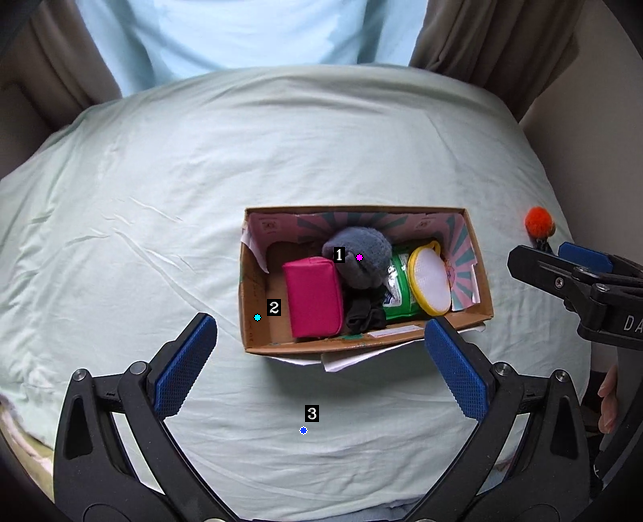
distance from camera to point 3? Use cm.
27.2 cm
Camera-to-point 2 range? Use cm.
28.8 cm
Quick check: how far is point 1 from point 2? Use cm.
14.4 cm
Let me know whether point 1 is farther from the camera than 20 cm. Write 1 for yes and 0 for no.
1
